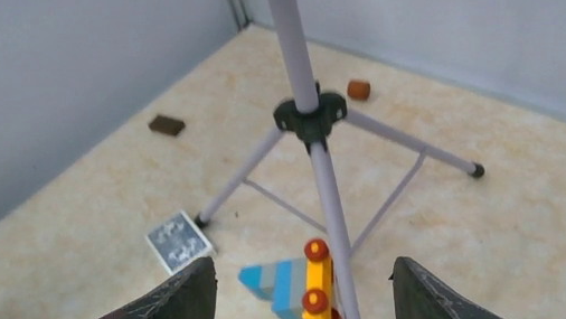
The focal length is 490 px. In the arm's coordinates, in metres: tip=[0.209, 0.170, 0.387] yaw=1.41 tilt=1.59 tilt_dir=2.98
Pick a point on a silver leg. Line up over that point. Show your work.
Silver leg: at (357, 119)
Spot straight below the gripper: below the image
Offset right in the image: about 0.016 m
Offset up in the image: about 0.253 m
Image right, in the arm's axes = (cos(yaw), sin(yaw)) = (cos(1.41), sin(1.41)) = (0.160, 0.987)
Image up, in the arm's axes = (-sin(yaw), cos(yaw)) = (-0.987, 0.160)
Move = offset right * image right + offset up * image up = 0.016 * (0.160, 0.987) + 0.253 * (-0.987, 0.160) = (-0.247, 0.056) m
Target = tip + move = (0.209, 0.170) + (-0.247, 0.056) = (-0.038, 0.226) m
Distance to move = sqrt((-0.247)^2 + 0.056^2) = 0.253 m
Lined up already (within 0.02 m)? 0.253 >= 0.02, so no
